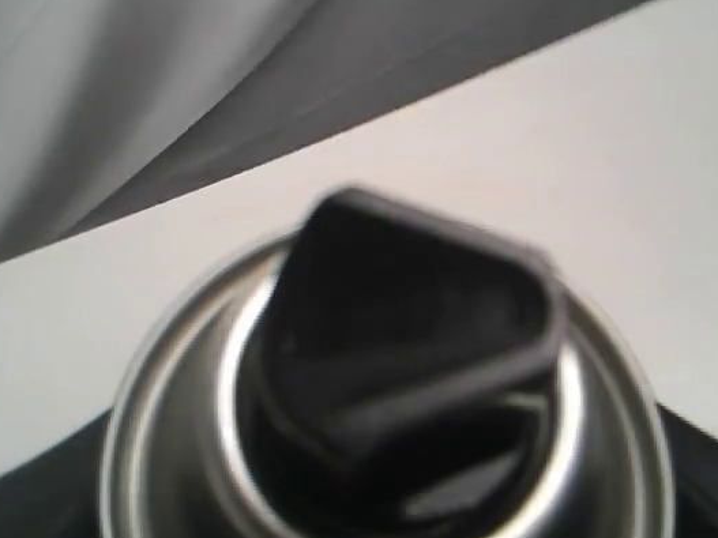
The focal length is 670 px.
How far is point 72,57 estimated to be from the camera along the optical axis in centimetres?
66.4

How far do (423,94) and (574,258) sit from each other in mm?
489

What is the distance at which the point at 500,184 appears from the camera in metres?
0.422

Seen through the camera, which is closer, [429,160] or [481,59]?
[429,160]

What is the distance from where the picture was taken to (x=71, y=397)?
44.0 cm

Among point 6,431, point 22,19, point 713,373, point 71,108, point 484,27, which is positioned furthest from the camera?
point 484,27

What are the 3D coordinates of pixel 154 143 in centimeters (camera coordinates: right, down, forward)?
(-23.5, -14.5, 77.5)

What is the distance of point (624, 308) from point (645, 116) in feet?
0.458

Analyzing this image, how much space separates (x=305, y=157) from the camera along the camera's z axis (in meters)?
0.505

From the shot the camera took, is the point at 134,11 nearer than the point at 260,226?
No

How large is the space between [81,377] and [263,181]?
0.604ft

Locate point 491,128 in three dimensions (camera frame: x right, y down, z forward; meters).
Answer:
(0.090, -0.096, 0.454)

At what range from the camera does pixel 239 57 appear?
2.358 ft

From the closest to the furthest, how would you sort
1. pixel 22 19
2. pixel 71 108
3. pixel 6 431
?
1. pixel 6 431
2. pixel 22 19
3. pixel 71 108

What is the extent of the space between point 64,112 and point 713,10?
604 millimetres

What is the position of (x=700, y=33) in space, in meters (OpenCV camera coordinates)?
(0.224, -0.155, 0.436)

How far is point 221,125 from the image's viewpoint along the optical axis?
2.556 ft

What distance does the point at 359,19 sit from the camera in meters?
0.723

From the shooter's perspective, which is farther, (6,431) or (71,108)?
(71,108)

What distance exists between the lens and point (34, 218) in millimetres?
799

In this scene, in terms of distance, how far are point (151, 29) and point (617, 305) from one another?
1.760 ft

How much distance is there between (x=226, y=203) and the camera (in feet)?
1.656

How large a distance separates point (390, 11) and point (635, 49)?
34.1 cm
